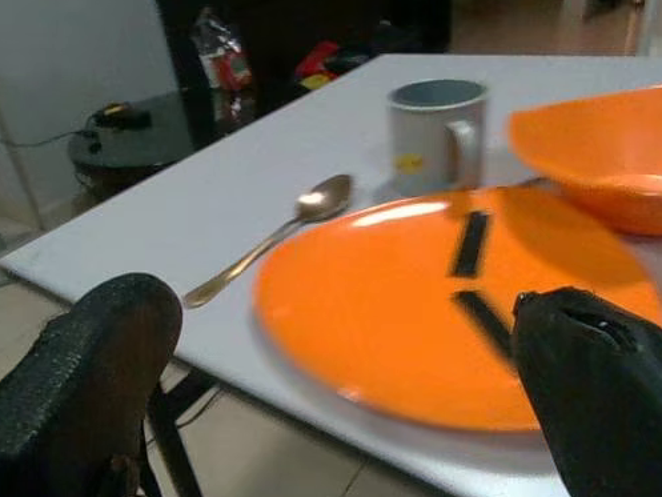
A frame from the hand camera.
Query: The point at <526, 232> — depth (m)? Digits only.
Result: 0.380
Query: how far between the point at <590, 361> and the point at <280, 321>
Give it in m. Digits only.
Result: 0.259
Query: Depth to the point at <280, 321>, please. Give it in m. Digits only.
Result: 0.325
Query: the point at <400, 320> further from lens than the point at <590, 361>
True or false?
Result: True
Query: How much distance separates the camera from the point at <610, 307> (m)? Digits only.
Result: 0.084
Query: Need to know the nearer one: the point at <596, 485> or the point at <461, 295>.
Result: point at <596, 485>
